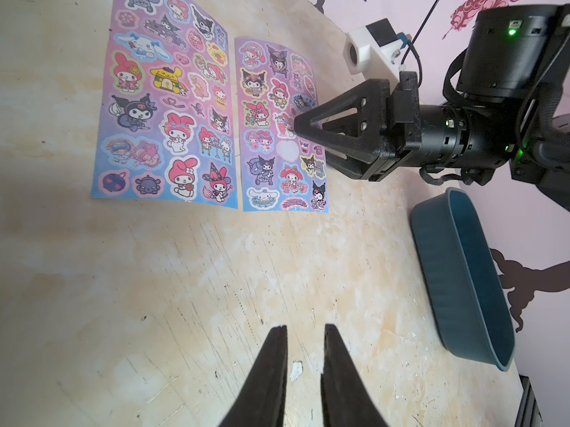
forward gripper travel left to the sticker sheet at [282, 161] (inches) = 6
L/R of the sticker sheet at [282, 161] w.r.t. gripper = left
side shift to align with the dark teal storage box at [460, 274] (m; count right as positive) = +0.22
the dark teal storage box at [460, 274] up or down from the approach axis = down
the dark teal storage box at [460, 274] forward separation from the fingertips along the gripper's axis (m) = 0.19
